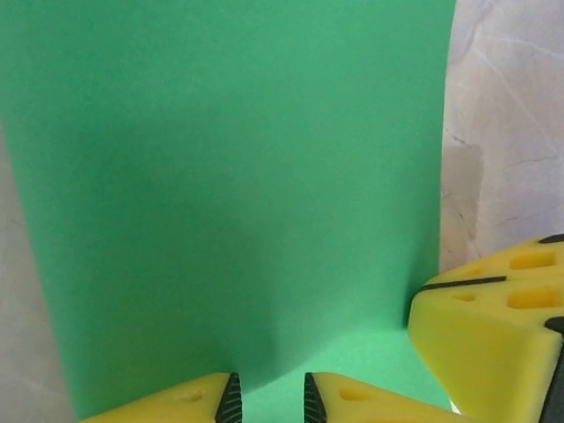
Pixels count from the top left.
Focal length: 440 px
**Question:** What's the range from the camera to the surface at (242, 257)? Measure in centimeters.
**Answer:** 8.4 centimeters or so.

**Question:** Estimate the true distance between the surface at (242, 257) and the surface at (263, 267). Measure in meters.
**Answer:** 0.006 meters

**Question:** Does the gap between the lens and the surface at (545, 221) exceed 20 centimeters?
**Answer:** No

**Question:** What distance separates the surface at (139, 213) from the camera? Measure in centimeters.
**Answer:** 7.1 centimeters or so.

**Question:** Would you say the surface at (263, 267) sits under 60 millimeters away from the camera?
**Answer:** No

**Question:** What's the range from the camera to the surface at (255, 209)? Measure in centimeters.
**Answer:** Around 8.3 centimeters.

